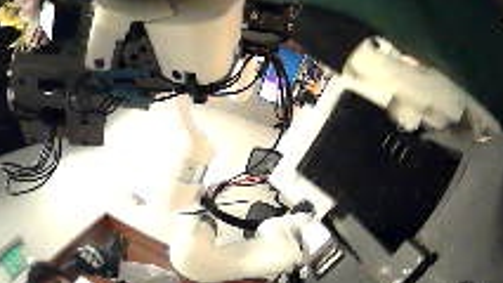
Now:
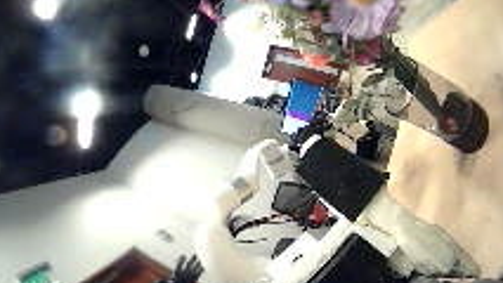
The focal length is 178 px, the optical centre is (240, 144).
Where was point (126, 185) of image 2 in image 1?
[95, 147]
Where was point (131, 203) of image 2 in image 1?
[100, 167]
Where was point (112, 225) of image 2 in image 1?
[82, 191]
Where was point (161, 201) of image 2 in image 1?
[132, 164]
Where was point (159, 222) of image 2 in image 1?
[130, 186]
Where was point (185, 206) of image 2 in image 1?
[157, 168]
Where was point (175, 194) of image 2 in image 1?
[147, 156]
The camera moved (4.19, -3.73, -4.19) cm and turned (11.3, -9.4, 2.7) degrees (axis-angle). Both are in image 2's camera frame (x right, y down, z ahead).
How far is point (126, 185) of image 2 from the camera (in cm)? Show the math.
In image 1: (95, 147)
Lens distortion: too large to triangulate
Estimated depth: about 221.2 cm
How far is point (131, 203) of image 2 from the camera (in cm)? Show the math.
In image 1: (100, 167)
Lens distortion: too large to triangulate
Estimated depth: about 195.8 cm
